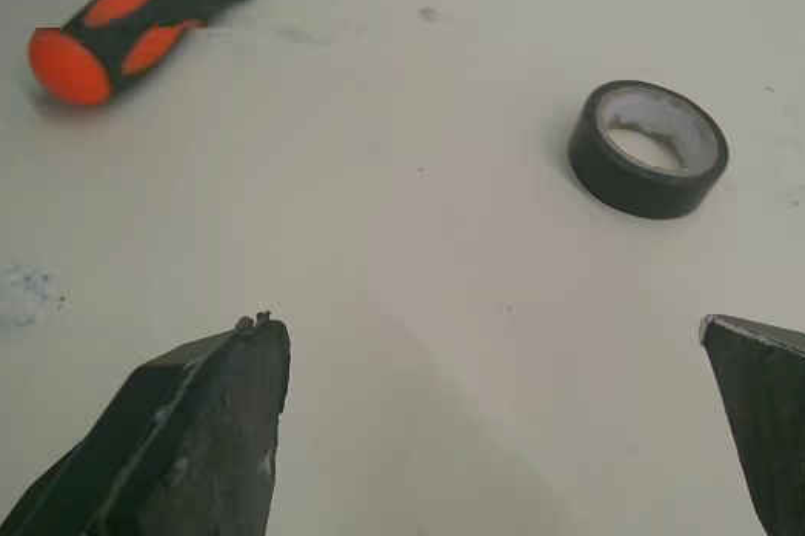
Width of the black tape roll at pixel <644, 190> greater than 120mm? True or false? false
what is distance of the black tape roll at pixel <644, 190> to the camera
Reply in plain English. The depth is 194mm.
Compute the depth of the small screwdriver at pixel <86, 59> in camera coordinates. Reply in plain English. Approximately 168mm.
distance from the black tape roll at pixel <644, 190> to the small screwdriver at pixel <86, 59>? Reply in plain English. Just about 169mm.
